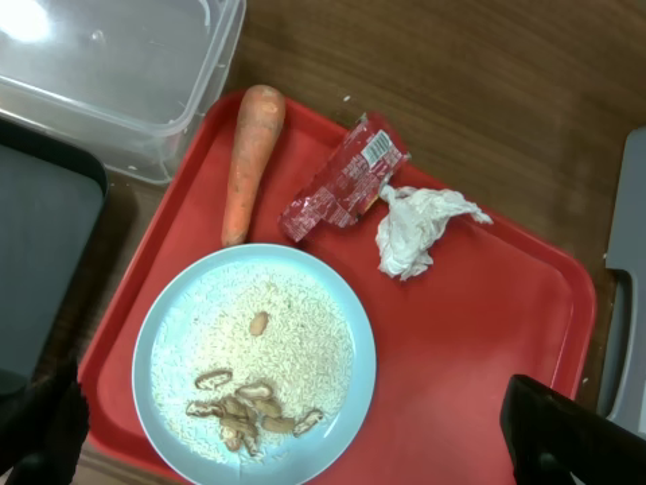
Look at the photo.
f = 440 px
Between the red serving tray at pixel column 495, row 352 and the carrot at pixel column 246, row 160, the lens is nearest to the carrot.
Between the spot at column 464, row 286 and the spot at column 249, row 302, the lens is nearest to the spot at column 249, row 302.
Between the pale blue plate at pixel column 253, row 357 and the spot at column 505, row 177, the lens is nearest to the pale blue plate at pixel column 253, row 357.
Between the spot at column 51, row 342 and the spot at column 382, row 272, the lens is nearest to the spot at column 51, row 342.
The distance from the camera to the spot at column 300, row 231 is 34.9 centimetres.
The image puts the spot at column 249, row 156 at a depth of 33.1 centimetres.
